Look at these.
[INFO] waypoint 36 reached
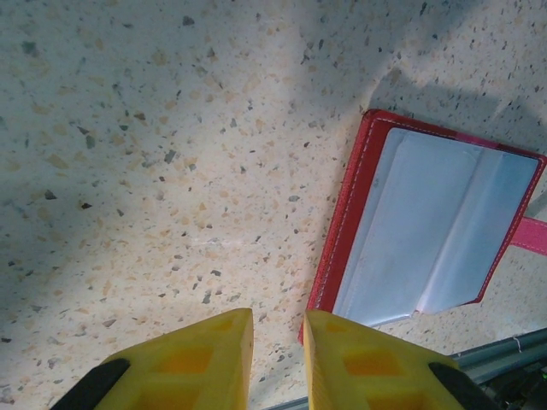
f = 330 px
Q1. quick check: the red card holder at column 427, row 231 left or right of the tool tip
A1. Right.

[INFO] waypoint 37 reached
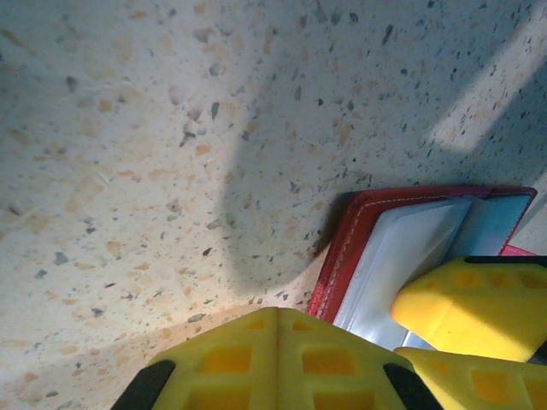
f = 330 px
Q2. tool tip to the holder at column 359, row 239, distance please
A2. Around 3.5 centimeters.

